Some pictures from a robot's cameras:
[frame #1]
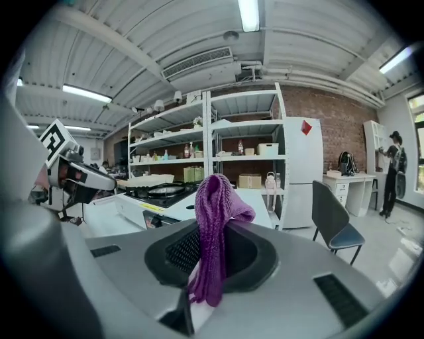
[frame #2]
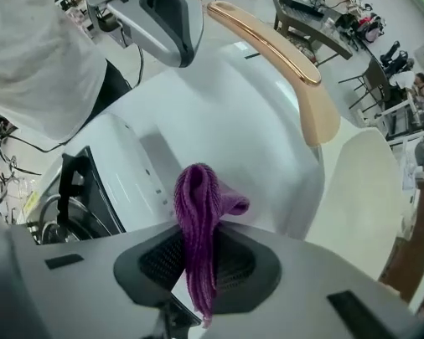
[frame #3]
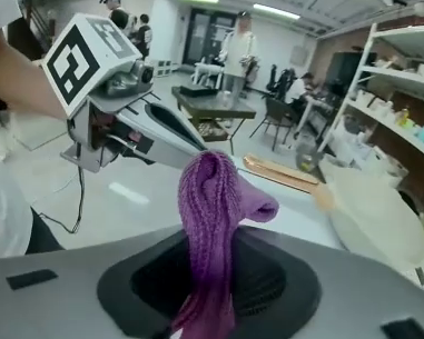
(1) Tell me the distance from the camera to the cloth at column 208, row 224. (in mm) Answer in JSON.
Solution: {"estimate_mm": 90}
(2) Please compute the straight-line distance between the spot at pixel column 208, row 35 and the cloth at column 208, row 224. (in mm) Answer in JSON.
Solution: {"estimate_mm": 6248}
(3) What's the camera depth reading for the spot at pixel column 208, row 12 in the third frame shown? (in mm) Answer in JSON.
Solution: {"estimate_mm": 4064}
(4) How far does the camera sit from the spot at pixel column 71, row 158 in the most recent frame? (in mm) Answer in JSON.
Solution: {"estimate_mm": 175}
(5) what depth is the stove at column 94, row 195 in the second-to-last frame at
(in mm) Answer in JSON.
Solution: {"estimate_mm": 90}
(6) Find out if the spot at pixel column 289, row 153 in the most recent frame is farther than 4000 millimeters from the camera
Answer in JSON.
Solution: {"estimate": false}
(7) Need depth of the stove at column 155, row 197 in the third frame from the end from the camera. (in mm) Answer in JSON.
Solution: {"estimate_mm": 261}
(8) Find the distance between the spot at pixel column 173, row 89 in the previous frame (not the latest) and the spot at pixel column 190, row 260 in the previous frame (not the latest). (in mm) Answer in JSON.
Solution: {"estimate_mm": 235}
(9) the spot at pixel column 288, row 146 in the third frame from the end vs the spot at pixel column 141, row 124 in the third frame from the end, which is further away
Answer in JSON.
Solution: {"estimate": "spot at pixel column 141, row 124 in the third frame from the end"}
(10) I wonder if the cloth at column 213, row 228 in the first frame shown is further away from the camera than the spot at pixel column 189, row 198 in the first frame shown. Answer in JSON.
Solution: {"estimate": false}
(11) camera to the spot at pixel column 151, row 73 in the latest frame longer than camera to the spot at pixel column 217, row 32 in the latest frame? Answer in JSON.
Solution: {"estimate": false}
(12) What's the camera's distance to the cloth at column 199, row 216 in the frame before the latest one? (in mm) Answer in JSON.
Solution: {"estimate_mm": 89}
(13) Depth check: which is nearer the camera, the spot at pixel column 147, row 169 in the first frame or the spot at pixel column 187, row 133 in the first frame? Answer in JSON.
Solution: {"estimate": "spot at pixel column 187, row 133 in the first frame"}
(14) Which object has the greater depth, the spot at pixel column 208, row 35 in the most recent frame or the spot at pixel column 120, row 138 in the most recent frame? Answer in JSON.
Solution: {"estimate": "spot at pixel column 208, row 35 in the most recent frame"}
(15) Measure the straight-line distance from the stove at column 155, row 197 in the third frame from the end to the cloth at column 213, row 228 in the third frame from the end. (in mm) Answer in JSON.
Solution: {"estimate_mm": 246}
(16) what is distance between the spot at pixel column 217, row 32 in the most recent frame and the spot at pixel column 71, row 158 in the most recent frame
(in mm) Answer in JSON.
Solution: {"estimate_mm": 6146}
